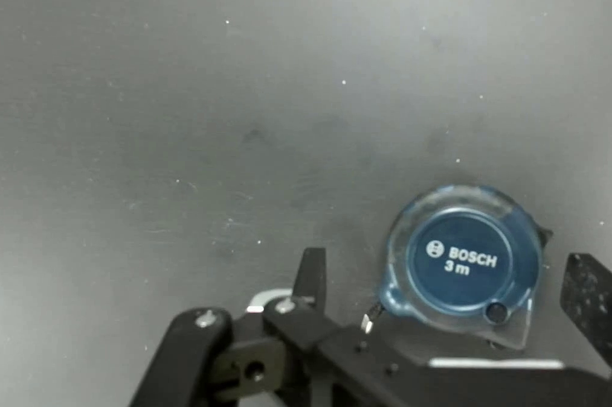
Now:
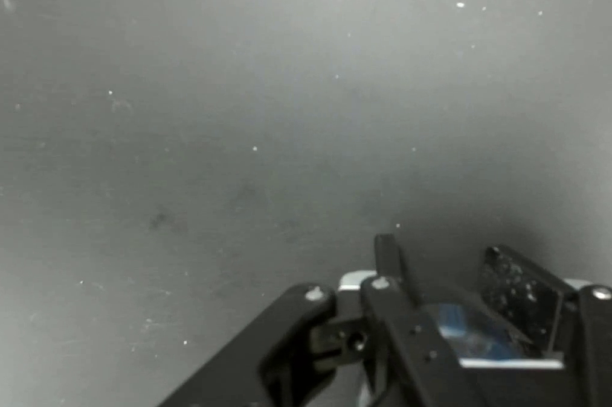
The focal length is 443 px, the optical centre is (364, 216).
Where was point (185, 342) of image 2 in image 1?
[259, 241]
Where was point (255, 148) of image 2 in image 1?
[343, 81]
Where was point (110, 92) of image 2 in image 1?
[227, 22]
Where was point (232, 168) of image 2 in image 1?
[322, 97]
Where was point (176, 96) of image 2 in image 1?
[283, 31]
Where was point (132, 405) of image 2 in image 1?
[205, 291]
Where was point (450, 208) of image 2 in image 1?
[506, 150]
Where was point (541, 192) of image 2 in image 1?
[586, 144]
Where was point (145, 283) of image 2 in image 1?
[232, 187]
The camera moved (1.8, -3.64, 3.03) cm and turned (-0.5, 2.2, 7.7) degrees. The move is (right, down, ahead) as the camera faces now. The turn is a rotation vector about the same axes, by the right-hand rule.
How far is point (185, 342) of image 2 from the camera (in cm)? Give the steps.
In image 1: (259, 241)
Lens distortion: small
Corrected for the turn = (259, 241) rotated by (0.5, -2.2, -7.7) degrees = (245, 252)
Shift in y = 252 - 342 = -90 px
Pixels from centre = 252 - 216 = 36 px
Depth = (focal length · move down - pixels from centre · move ahead) / shift = (443 · (-3.64) - 36 · 3.03) / (-90) = (-1612.52 - 109.08) / (-90) = -1721.6 / (-90) = 19.1 cm
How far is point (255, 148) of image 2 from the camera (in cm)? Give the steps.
In image 1: (343, 81)
Lens distortion: small
Corrected for the turn = (343, 81) rotated by (0.5, -2.2, -7.7) degrees = (308, 82)
Shift in y = 82 - 148 = -66 px
Pixels from centre = 82 - 216 = -134 px
Depth = (focal length · move down - pixels from centre · move ahead) / shift = (443 · (-3.64) - (-134) · 3.03) / (-66) = (-1612.52 - (-406.02)) / (-66) = -1206.5 / (-66) = 18.3 cm
